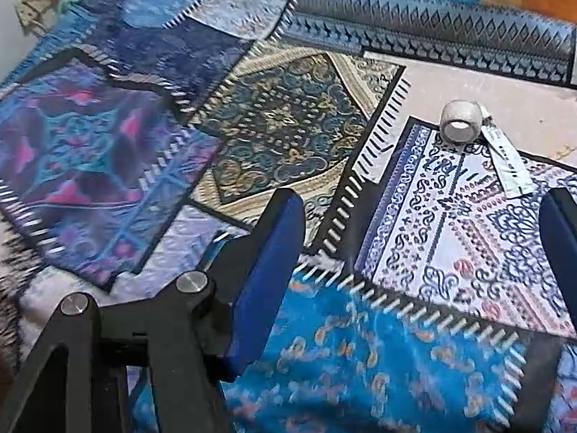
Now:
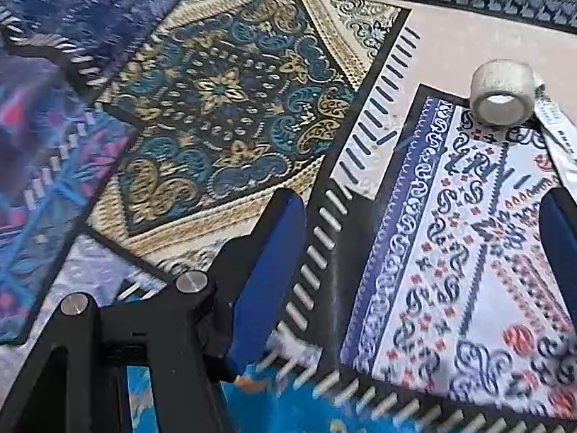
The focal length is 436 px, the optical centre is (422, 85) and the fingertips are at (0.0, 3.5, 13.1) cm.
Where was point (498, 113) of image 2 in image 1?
[457, 134]
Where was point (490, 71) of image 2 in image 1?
[451, 107]
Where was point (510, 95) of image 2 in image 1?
[464, 122]
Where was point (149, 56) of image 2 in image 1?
[226, 94]
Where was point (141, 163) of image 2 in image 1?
[228, 161]
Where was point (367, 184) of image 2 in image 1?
[374, 175]
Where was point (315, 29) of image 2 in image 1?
[341, 79]
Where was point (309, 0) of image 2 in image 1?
[336, 59]
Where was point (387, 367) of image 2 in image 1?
[382, 278]
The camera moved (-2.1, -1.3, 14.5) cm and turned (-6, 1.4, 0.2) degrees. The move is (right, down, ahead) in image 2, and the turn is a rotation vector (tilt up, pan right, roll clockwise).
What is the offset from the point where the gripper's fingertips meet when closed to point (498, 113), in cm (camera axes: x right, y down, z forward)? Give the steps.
Same point in image 1: (457, 134)
Lens distortion: small
Without the rotation = (457, 134) rotated by (6, -1.4, -0.2) degrees = (446, 88)
Parallax in x = 446 − 498 = -52 px
Pixels from centre = 446 − 422 = 24 px
Depth = (focal length × move right − pixels from centre × move ahead) / parallax = (436 × (-2.1) − 24 × 14.5) / (-52) = (-915.6 − 348) / (-52) = -1263.6 / (-52) = 24.3 cm
Right of the camera = (x − centre x) × depth / focal length = (498 − 422) × 24.3 / 436 = 4.2 cm
Down from the camera = (y − centre y) × depth / focal length = (113 − 85) × 24.3 / 436 = 1.6 cm
Offset = (right, down, depth) − fingertips = (4.2, 1.6, 24.3) − (0.0, 3.5, 13.1) = (4.2, -1.9, 11.2) cm
If I closed now, would that point be between the fingertips? no
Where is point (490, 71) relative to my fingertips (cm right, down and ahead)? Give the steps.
Same point in image 1: (451, 107)
Lens distortion: small
Without the rotation = (451, 107) rotated by (6, -1.4, -0.2) degrees = (440, 61)
Parallax in x = 440 − 490 = -50 px
Pixels from centre = 440 − 422 = 18 px
Depth = (focal length × move right − pixels from centre × move ahead) / parallax = (436 × (-2.1) − 18 × 14.5) / (-50) = (-915.6 − 261) / (-50) = -1176.6 / (-50) = 23.5 cm
Right of the camera = (x − centre x) × depth / focal length = (490 − 422) × 23.5 / 436 = 3.7 cm
Down from the camera = (y − centre y) × depth / focal length = (71 − 85) × 23.5 / 436 = -0.8 cm
Offset = (right, down, depth) − fingertips = (3.7, -0.8, 23.5) − (0.0, 3.5, 13.1) = (3.7, -4.3, 10.4) cm
If I closed now, would that point be between the fingertips? no
